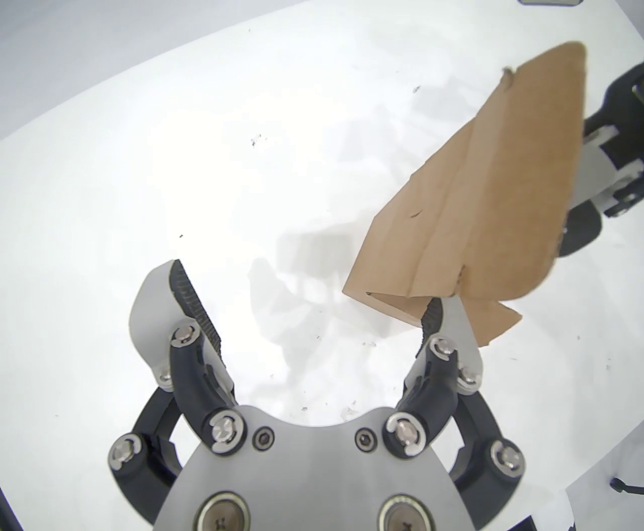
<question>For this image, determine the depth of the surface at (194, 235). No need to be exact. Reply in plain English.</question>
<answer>The range from the camera to the surface at (194, 235) is 22cm.</answer>
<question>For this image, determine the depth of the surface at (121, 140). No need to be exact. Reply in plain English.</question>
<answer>The range from the camera to the surface at (121, 140) is 22cm.</answer>
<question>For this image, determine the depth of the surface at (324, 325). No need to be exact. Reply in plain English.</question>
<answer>The range from the camera to the surface at (324, 325) is 22cm.</answer>
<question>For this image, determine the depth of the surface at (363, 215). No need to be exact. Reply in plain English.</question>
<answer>The range from the camera to the surface at (363, 215) is 23cm.</answer>
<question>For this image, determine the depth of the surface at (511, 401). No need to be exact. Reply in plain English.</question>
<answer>The range from the camera to the surface at (511, 401) is 22cm.</answer>
